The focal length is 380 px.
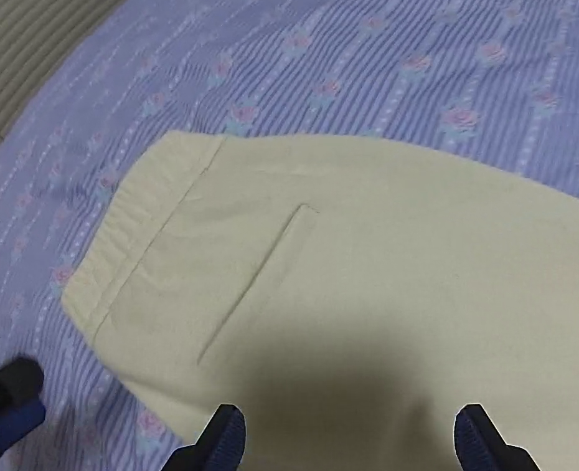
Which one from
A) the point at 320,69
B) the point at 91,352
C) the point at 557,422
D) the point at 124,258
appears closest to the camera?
the point at 557,422

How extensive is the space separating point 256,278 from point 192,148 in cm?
9.9

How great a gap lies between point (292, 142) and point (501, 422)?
202 millimetres

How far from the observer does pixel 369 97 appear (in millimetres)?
262

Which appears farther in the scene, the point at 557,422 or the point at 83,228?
the point at 83,228

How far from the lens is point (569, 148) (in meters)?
0.205

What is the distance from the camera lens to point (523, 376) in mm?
154

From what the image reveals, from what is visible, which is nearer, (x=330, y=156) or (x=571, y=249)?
(x=571, y=249)

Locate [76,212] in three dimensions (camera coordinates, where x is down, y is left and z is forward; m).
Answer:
(-0.029, 0.194, 0.311)

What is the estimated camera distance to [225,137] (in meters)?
0.250

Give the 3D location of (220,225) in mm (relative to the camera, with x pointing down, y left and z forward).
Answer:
(-6, 39, 217)

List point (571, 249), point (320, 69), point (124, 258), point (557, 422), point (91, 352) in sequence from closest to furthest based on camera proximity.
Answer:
1. point (557, 422)
2. point (571, 249)
3. point (124, 258)
4. point (91, 352)
5. point (320, 69)

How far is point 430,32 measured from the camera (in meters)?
0.282

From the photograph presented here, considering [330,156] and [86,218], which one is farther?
[86,218]

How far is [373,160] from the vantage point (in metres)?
0.227

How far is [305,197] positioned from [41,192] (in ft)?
0.990

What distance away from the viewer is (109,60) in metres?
0.416

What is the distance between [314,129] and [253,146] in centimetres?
4.7

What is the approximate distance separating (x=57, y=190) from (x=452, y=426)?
38.7 cm

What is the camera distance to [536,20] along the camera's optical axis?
0.269m

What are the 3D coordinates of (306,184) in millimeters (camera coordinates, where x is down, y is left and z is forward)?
(-31, -10, 230)

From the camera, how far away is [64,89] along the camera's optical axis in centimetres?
43.0

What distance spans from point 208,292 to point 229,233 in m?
0.036
